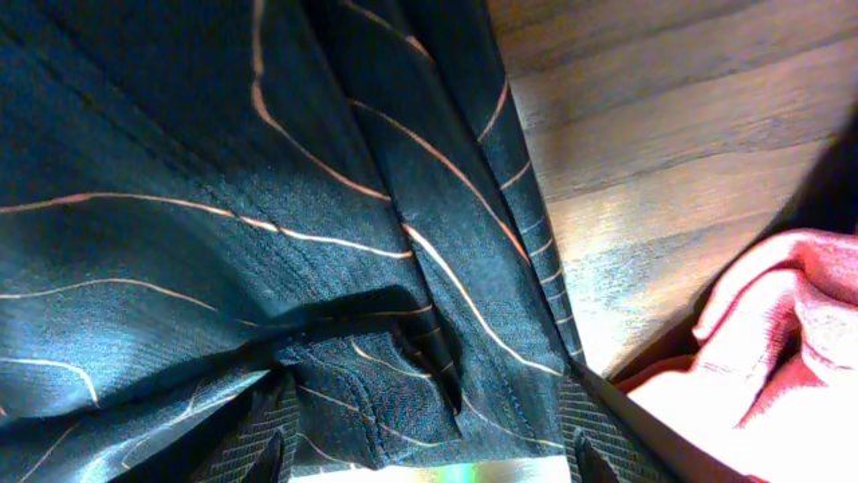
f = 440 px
1. Exercise: find the lateral displacement from the fingertips to the red cloth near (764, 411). Round it. Spell it out.
Eight centimetres to the right
2. If I'm looking through this camera, how far away is the red cloth? Round it. Spell it out.
Ten centimetres
